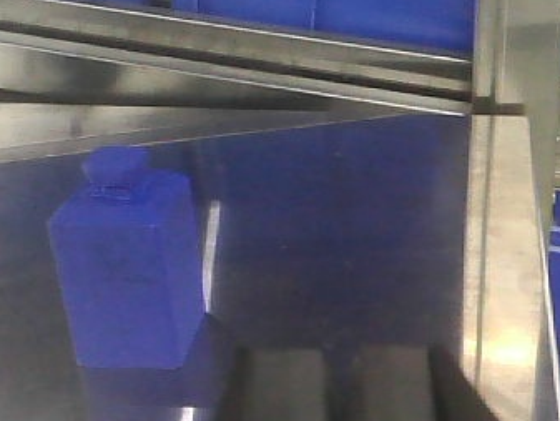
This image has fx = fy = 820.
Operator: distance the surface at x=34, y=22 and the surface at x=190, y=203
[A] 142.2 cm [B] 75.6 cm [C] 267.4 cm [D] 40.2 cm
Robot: D
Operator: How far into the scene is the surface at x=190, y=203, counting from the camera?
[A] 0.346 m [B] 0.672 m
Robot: A
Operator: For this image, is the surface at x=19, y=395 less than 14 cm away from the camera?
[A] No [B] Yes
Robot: A
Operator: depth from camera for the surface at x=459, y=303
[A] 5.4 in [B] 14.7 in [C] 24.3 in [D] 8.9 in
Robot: B
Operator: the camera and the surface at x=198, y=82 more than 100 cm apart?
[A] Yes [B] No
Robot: B
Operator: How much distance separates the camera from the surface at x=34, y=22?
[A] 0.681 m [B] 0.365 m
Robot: A
